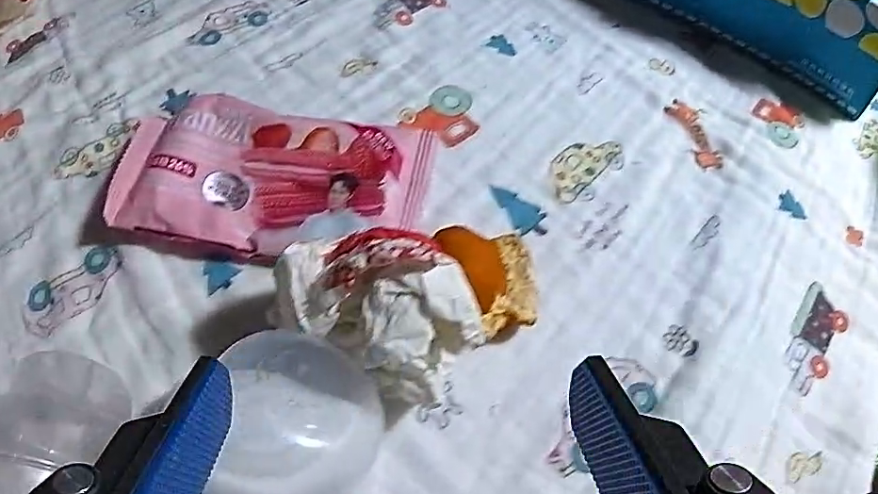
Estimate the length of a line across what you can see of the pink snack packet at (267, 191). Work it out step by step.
Real span ≈ 6.1 cm
Endpoints: (257, 257), (281, 115)
Span in pixels = √((281 − 257)² + (257 − 115)²) = 144 px
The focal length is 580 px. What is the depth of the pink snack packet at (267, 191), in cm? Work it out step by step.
Depth = focal length × real span ÷ span in pixels = 580 × 6.1 ÷ 144 = 24.6 cm
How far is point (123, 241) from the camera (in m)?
0.228
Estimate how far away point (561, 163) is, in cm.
26.4
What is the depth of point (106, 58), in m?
0.298
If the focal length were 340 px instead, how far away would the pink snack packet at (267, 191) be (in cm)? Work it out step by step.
Depth = focal length × real span ÷ span in pixels = 340 × 6.1 ÷ 144 = 14.4 cm
